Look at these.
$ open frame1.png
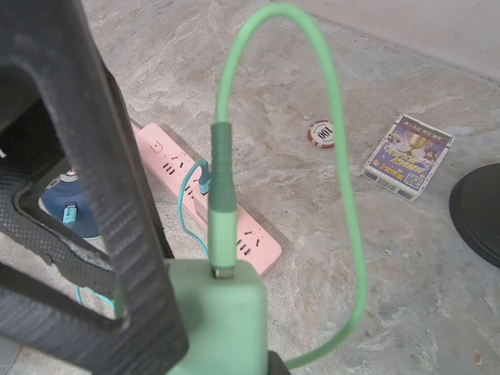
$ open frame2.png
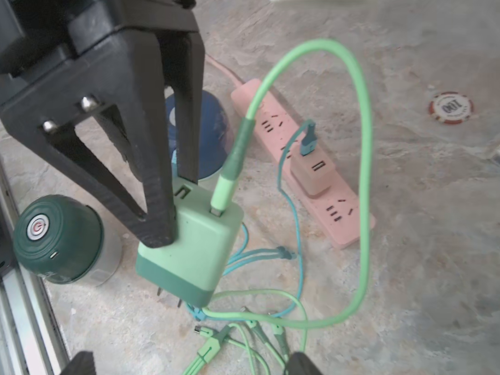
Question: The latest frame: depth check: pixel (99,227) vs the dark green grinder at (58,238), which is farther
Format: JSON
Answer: {"result": "pixel (99,227)"}

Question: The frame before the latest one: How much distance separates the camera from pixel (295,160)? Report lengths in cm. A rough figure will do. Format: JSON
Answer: {"result_cm": 41}

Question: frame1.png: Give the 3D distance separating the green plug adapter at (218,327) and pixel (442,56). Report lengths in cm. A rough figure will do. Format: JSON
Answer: {"result_cm": 53}

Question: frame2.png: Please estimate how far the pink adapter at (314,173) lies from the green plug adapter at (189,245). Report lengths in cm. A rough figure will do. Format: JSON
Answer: {"result_cm": 20}

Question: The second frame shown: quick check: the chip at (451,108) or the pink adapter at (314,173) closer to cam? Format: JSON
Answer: {"result": "pink adapter"}

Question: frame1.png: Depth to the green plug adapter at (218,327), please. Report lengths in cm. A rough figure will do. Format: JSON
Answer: {"result_cm": 8}

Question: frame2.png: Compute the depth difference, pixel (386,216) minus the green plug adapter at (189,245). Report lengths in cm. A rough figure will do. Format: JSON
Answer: {"result_cm": 23}

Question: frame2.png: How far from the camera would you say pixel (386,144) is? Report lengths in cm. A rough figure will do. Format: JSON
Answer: {"result_cm": 41}

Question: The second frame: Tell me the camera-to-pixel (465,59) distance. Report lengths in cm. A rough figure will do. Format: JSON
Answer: {"result_cm": 44}

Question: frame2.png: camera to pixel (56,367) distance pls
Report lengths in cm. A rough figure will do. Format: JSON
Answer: {"result_cm": 33}

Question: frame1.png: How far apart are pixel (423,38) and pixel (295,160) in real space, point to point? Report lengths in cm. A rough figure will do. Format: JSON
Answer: {"result_cm": 25}

